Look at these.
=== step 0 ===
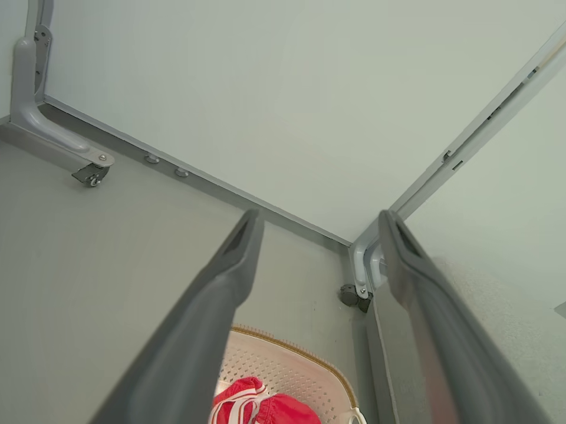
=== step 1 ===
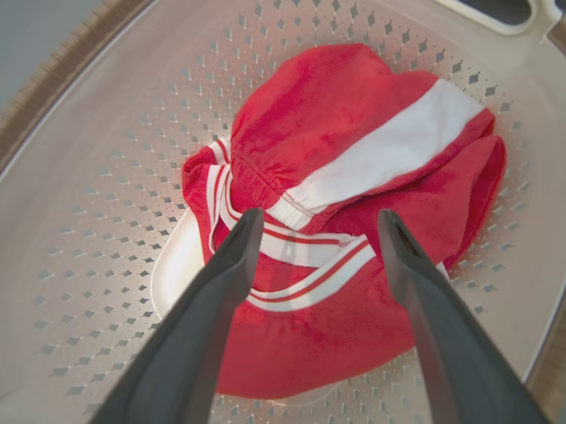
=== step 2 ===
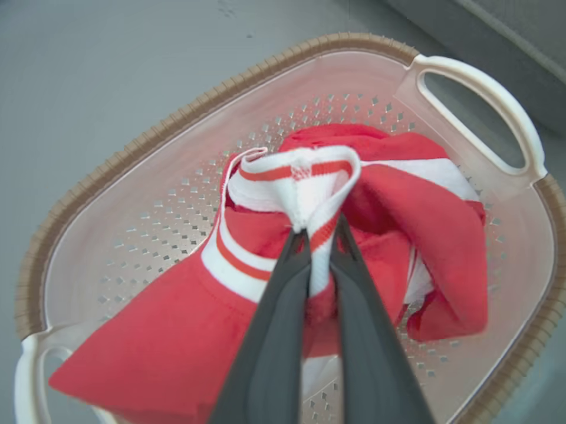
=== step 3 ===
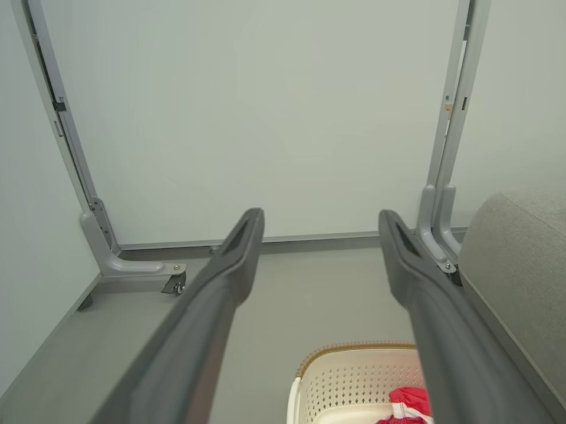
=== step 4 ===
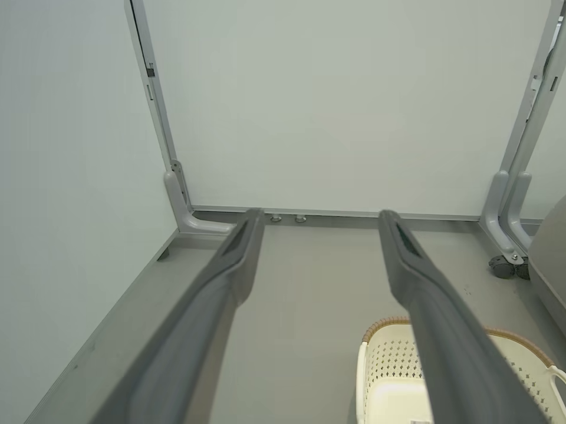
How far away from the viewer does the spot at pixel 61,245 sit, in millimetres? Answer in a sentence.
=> In this image, the depth of the spot at pixel 61,245 is roughly 508mm.
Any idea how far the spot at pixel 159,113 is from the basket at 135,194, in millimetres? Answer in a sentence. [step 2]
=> In the real scene, the spot at pixel 159,113 and the basket at 135,194 are separated by 231mm, point to point.
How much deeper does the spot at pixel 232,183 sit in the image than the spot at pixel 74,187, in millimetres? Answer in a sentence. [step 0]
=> The offset in depth of the spot at pixel 232,183 relative to the spot at pixel 74,187 is 160mm.
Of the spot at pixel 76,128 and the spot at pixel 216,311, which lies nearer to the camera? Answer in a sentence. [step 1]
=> When the spot at pixel 76,128 and the spot at pixel 216,311 are compared by distance to the camera, the closer is the spot at pixel 216,311.
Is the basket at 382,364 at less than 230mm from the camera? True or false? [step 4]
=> false
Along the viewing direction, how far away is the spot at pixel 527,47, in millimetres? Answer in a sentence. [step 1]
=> The distance between the lens and the spot at pixel 527,47 is 133mm.
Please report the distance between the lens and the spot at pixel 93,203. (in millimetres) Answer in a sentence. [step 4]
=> Along the camera's viewing axis, the spot at pixel 93,203 is 568mm out.
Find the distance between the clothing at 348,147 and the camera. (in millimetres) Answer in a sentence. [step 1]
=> The camera sees the clothing at 348,147 at a depth of 174mm.
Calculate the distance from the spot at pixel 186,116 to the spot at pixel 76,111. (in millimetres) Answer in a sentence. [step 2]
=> Measured in 3D, the distance from the spot at pixel 186,116 to the spot at pixel 76,111 is 311mm.
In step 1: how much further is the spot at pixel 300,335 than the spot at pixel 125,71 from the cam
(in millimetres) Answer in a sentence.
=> How much farther the spot at pixel 300,335 is than the spot at pixel 125,71 from the camera: 43mm.
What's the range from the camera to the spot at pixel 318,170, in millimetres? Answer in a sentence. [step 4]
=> The camera sees the spot at pixel 318,170 at a depth of 850mm.
